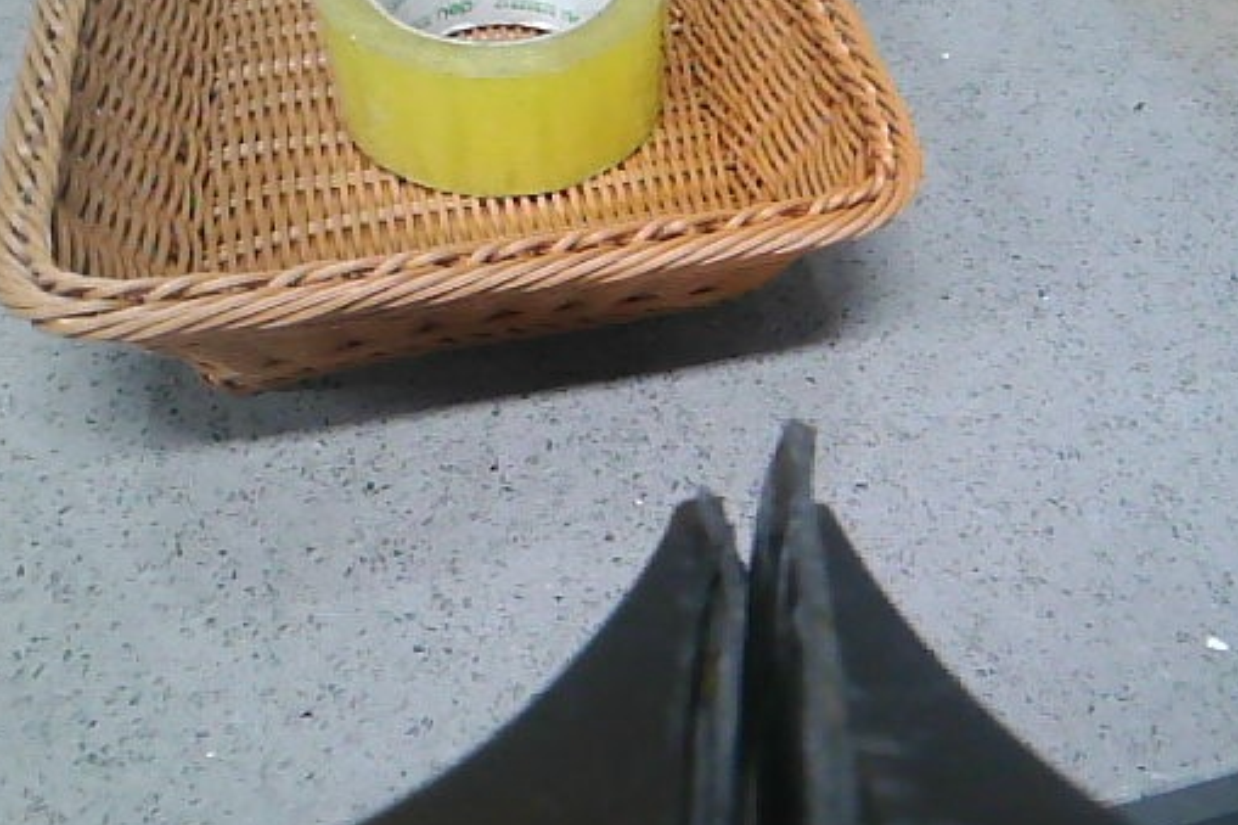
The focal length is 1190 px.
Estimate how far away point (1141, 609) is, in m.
0.320
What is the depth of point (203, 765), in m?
0.277
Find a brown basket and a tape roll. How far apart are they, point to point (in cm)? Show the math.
Brown basket: at (188, 210), depth ~ 37.5 cm
Tape roll: at (524, 115), depth ~ 36.5 cm
Gap in the image plane ~ 11.0 cm
Depth gap = 37.5 - 36.5 = 1.0 cm
Straight-line distance = sqrt(gap in the image plane**2 + depth gap**2) = sqrt(11.0**2 + 1.0**2) = 11.0 cm
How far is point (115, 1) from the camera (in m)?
0.385
